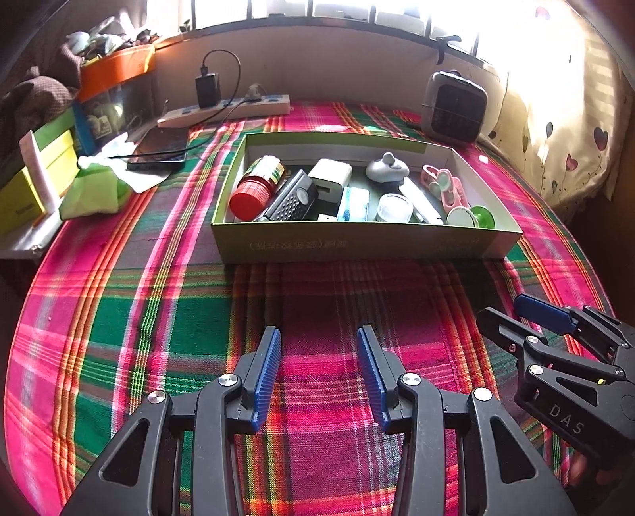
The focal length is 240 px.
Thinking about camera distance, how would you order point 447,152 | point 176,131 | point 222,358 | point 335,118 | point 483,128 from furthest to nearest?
point 483,128
point 335,118
point 176,131
point 447,152
point 222,358

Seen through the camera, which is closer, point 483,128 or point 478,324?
point 478,324

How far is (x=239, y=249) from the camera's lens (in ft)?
0.470

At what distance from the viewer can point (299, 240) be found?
5.58 inches

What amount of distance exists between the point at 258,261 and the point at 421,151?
22.2 centimetres

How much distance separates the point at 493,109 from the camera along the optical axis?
40.5 centimetres

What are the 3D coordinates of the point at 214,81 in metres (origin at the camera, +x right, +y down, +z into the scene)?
(-0.182, -0.333, 0.309)

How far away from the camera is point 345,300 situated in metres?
0.145

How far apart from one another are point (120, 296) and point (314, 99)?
1.793ft

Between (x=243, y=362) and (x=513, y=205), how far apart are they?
36.3cm

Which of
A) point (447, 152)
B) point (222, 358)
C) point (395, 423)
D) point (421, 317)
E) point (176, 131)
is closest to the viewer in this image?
point (395, 423)

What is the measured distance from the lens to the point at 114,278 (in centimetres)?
14.1

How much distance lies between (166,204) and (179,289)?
0.351 feet

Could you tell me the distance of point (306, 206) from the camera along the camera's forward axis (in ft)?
0.563

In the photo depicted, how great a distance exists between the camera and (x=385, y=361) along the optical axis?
0.290 ft

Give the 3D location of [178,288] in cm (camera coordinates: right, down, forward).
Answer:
(-9.0, 1.2, 14.1)

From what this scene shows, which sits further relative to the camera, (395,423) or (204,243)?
(204,243)

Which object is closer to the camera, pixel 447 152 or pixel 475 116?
pixel 447 152

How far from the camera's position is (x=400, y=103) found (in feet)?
1.530

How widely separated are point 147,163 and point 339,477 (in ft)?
1.051

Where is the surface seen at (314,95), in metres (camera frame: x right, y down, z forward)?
(-0.004, -0.402, 0.459)

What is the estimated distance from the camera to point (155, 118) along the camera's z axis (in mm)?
429

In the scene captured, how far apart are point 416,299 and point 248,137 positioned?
215 millimetres
